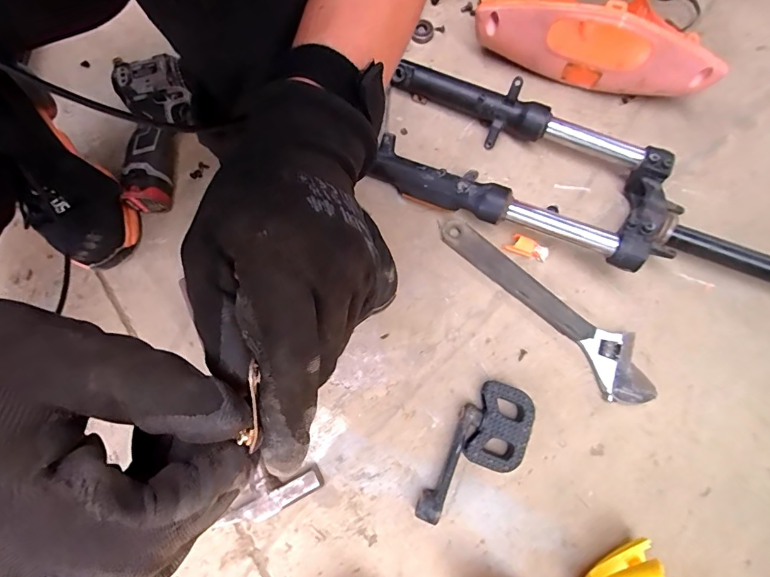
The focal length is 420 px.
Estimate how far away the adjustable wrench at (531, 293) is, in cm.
49.1
